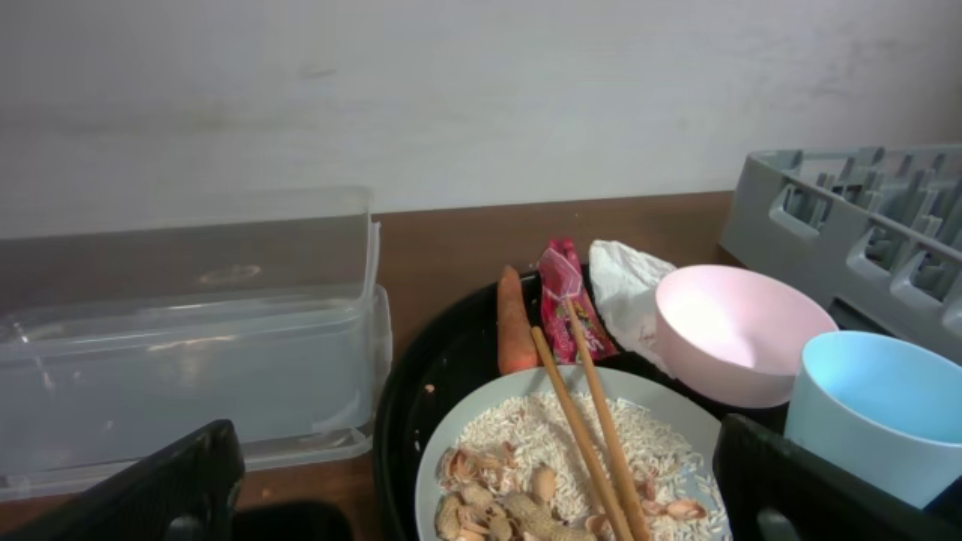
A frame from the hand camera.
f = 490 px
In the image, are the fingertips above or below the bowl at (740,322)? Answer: In the image, the fingertips are below the bowl at (740,322).
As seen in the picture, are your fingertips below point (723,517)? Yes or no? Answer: No.
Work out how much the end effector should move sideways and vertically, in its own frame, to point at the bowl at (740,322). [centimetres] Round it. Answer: The gripper should go 20 centimetres right and 13 centimetres down.
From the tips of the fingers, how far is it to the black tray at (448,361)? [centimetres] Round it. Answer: Close to 28 centimetres.
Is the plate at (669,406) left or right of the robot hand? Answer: Looks like right.
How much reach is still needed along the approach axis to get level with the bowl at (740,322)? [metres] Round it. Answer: The bowl at (740,322): 0.26 metres.
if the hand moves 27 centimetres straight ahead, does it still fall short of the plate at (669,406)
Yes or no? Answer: No.
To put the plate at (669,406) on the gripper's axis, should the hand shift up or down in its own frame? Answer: Move the gripper down.
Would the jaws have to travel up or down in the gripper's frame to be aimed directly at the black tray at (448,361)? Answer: Move the gripper down.
